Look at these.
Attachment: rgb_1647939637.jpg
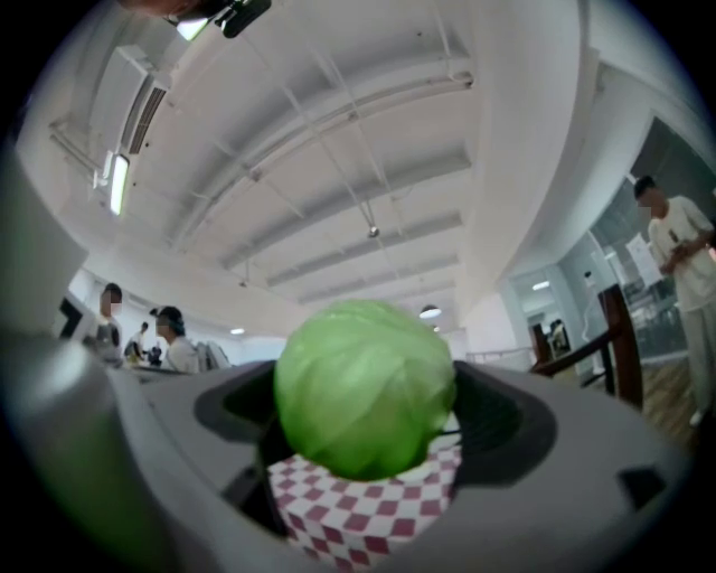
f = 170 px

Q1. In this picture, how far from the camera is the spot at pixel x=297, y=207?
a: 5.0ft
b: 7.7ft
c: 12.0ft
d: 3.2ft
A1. b

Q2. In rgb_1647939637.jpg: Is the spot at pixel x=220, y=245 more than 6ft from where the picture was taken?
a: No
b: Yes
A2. b

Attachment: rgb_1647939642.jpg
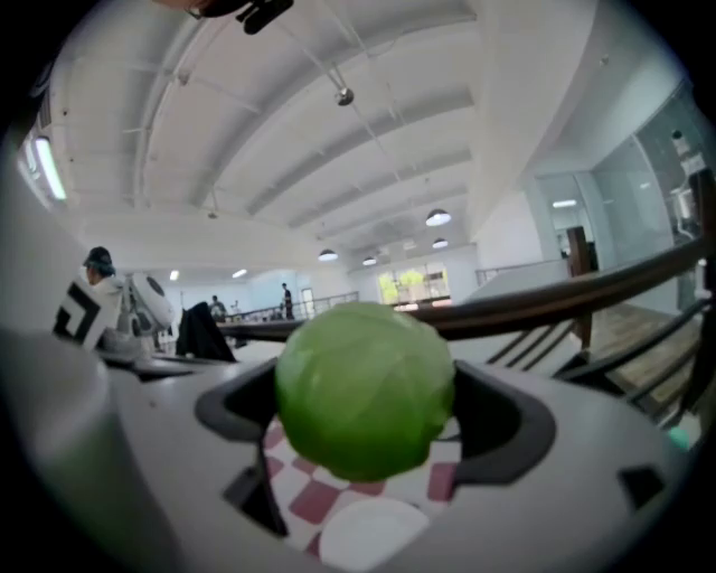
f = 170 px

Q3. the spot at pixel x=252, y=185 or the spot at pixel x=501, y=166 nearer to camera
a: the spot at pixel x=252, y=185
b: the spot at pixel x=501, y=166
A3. b

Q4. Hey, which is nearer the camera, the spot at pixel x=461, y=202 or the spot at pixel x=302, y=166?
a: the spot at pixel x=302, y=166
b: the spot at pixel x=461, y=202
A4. a

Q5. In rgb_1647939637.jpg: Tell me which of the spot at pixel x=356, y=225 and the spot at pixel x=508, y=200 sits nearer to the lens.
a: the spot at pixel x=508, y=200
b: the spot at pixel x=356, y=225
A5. a

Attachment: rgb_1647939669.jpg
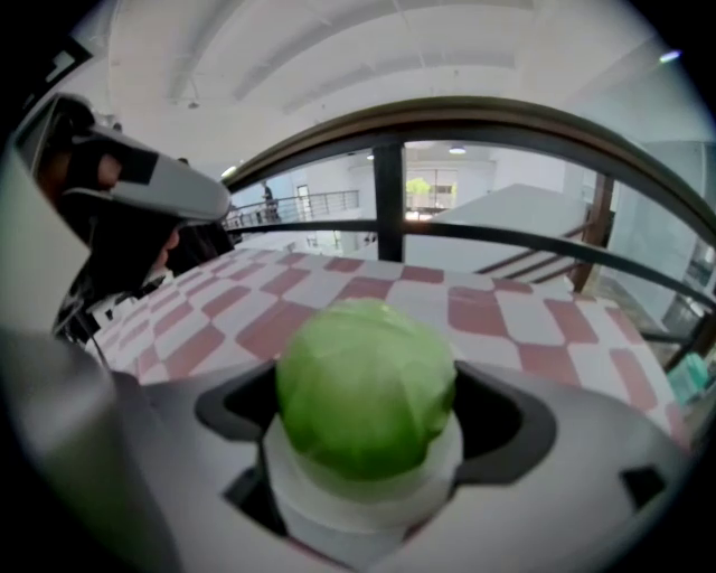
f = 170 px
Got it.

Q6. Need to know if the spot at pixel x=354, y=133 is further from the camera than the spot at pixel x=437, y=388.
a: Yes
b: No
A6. a

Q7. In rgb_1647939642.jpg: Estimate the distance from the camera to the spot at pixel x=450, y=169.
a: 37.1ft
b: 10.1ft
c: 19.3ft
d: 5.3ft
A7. b

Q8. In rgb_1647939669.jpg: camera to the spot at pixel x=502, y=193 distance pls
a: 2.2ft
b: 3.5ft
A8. b

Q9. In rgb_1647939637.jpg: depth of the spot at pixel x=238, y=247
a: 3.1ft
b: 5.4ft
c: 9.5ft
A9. c

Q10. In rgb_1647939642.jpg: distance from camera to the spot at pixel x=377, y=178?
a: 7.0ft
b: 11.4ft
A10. b

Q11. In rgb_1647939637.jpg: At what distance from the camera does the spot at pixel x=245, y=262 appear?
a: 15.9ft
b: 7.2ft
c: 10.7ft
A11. c

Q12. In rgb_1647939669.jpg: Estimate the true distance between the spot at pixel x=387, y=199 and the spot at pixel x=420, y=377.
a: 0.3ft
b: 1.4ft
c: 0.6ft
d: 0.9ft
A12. d

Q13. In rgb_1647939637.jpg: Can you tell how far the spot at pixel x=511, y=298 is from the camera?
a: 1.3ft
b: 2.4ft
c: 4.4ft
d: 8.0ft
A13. d

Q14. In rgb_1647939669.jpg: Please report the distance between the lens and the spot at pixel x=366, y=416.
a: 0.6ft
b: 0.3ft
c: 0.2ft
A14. b

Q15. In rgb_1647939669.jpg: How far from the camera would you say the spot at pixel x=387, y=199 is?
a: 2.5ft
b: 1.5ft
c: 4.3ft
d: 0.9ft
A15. d

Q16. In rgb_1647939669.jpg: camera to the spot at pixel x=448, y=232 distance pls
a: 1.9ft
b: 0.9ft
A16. b

